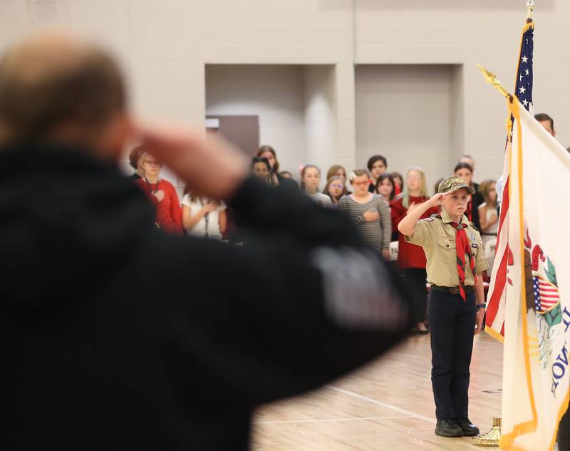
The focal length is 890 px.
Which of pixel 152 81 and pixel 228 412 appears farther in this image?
pixel 152 81

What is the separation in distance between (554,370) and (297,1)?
28.5 ft

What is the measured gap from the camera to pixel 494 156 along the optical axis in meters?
12.6

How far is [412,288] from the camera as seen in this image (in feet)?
4.09

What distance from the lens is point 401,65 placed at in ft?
41.9

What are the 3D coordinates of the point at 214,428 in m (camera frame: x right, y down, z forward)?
(-0.09, 0.26, 1.13)

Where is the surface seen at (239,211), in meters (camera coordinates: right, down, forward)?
(-0.06, -0.02, 1.20)

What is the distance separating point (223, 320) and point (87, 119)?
0.30m

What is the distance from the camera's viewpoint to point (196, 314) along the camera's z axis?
1092mm

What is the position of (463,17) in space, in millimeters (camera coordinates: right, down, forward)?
(2511, -2927, 12586)

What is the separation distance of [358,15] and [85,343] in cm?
1168

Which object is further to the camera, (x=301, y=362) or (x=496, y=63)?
(x=496, y=63)

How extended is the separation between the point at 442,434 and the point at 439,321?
68 centimetres

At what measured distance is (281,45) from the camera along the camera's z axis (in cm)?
1212

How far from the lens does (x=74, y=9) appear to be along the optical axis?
11602 millimetres

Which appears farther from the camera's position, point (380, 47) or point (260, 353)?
point (380, 47)

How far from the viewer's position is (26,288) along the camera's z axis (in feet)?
3.30

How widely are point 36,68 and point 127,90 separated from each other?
0.12 metres

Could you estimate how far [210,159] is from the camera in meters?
1.17

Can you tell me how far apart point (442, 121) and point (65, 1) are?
5.51 m

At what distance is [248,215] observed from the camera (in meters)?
1.19
